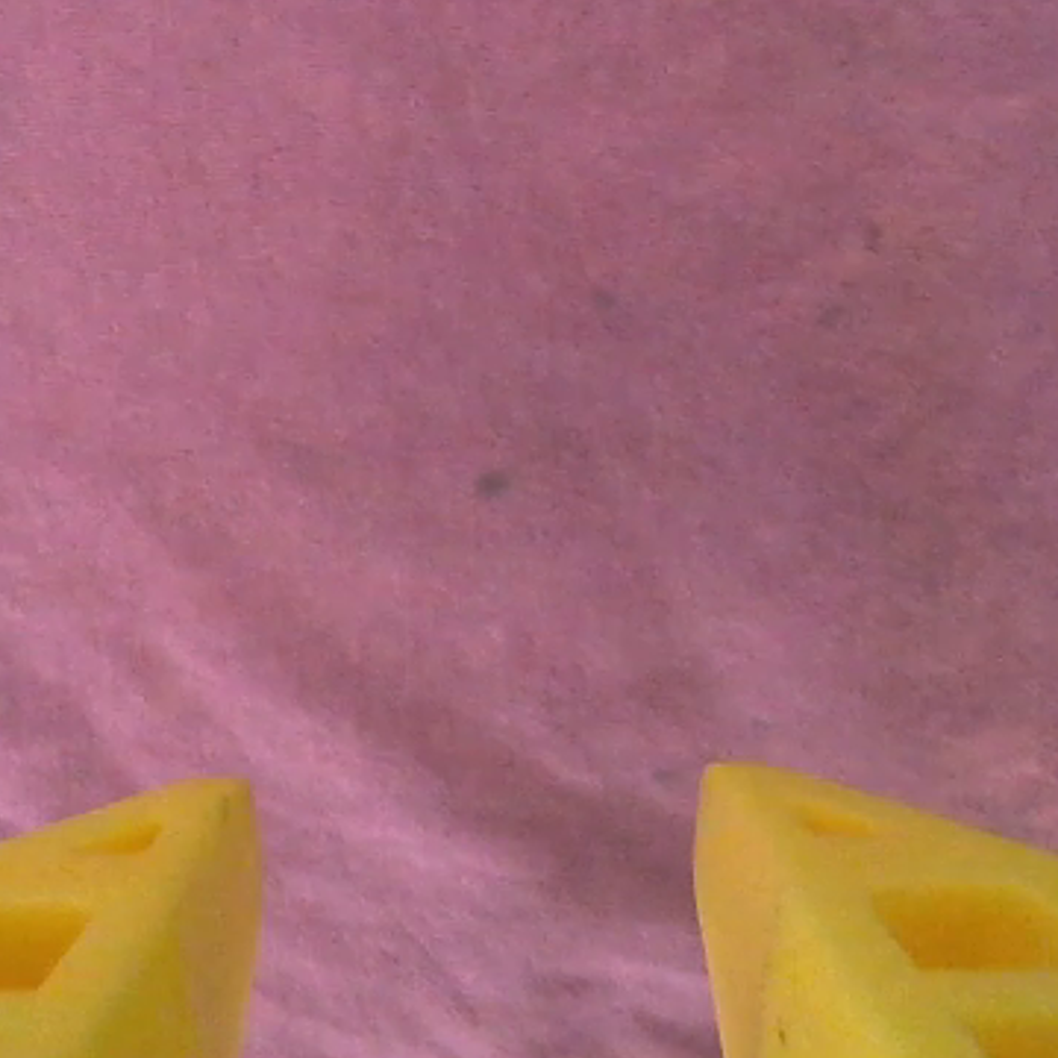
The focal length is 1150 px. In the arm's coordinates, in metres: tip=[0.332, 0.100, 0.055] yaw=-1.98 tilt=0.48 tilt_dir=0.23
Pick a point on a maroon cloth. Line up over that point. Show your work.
Maroon cloth: pixel (456, 265)
Spot straight below the gripper: (582, 677)
Error right in the picture ≈ -0.013 m
Error up in the picture ≈ 0.048 m
Picture right, in the arm's axes = (cos(yaw), sin(yaw)) = (cos(-1.98), sin(-1.98)) = (-0.398, -0.917)
Picture up, in the arm's axes = (-sin(yaw), cos(yaw)) = (0.917, -0.398)
Move = error right × picture right + error up × picture up = -0.013 × (-0.398, -0.917) + 0.048 × (0.917, -0.398) = (0.049, -0.007) m
New position = tip + move = (0.332, 0.100) + (0.049, -0.007) = (0.381, 0.093) m
Length of the move = √(0.049² + (-0.007)²) = 0.049 m
Lined up to begin with (within 0.02 m)? 0.049 ≥ 0.02, so no
